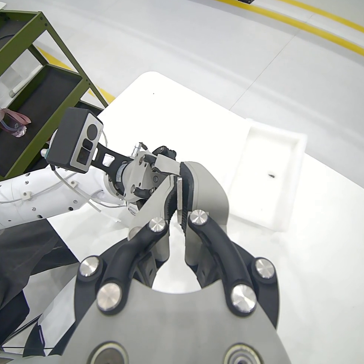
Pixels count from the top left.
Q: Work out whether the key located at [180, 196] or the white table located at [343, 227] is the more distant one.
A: white table
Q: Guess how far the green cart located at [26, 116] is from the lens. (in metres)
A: 0.861
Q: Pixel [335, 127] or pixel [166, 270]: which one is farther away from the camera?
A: pixel [335, 127]
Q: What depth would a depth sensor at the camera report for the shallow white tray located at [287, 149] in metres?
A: 0.457
